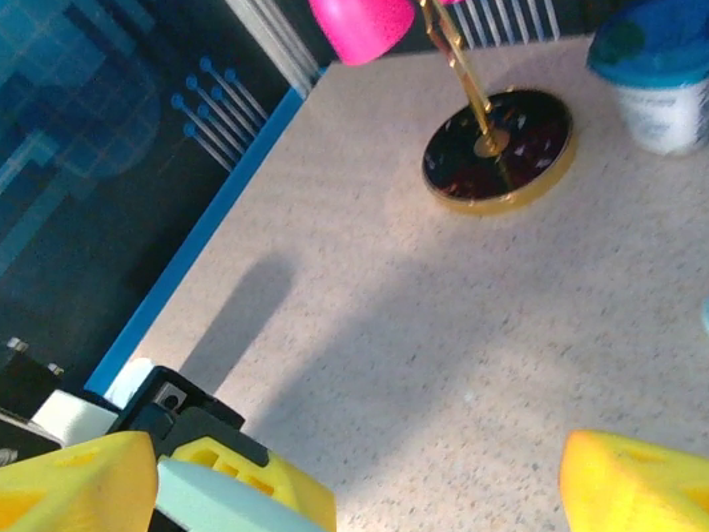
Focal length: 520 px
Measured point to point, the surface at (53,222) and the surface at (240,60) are 36.9 cm apart.
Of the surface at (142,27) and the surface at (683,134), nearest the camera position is the surface at (683,134).
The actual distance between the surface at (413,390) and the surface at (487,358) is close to 6.9 cm.
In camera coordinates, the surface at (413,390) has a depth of 44.3 cm.
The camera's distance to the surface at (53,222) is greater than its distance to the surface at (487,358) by 23.3 cm.
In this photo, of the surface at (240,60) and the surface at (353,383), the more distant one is the surface at (240,60).
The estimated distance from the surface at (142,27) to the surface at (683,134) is 65.2 cm.
